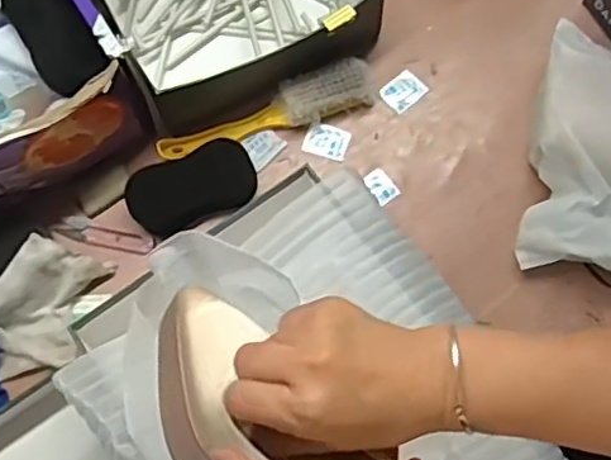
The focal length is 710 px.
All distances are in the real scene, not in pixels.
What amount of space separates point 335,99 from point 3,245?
1.190ft

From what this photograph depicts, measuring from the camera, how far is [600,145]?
65.0cm

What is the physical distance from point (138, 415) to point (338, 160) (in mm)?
335

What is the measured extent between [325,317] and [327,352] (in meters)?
0.021

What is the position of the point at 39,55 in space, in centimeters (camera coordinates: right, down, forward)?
(-23.5, -15.4, 61.3)

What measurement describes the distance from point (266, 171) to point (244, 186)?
1.25 inches

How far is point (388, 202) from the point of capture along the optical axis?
72.6cm

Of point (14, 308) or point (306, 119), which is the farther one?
point (306, 119)

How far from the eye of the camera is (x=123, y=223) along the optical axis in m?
0.718

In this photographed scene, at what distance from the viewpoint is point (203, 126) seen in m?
0.745

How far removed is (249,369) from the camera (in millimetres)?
383

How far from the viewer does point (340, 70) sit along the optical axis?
0.733 metres

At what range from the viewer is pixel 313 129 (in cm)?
74.3

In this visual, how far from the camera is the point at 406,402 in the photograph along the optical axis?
1.239 ft

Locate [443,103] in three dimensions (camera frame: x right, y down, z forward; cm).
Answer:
(14.6, -13.5, 75.3)

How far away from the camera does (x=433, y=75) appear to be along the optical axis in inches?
29.99

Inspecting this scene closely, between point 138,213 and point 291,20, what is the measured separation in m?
0.269

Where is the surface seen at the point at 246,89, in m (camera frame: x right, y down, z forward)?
(-0.062, -0.147, 0.731)

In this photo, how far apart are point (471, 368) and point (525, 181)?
380mm
